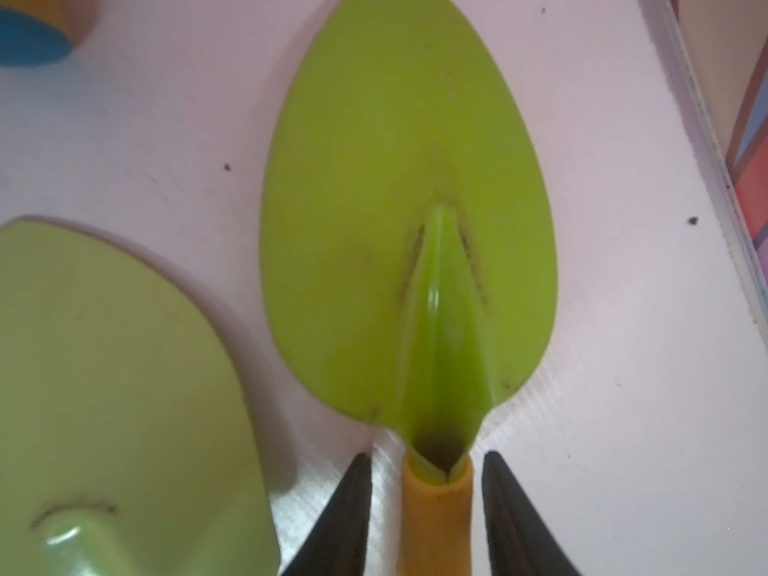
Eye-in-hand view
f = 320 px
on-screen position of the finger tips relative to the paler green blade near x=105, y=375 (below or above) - below
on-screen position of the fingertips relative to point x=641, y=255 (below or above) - below
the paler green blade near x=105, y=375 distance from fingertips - 8.5 centimetres
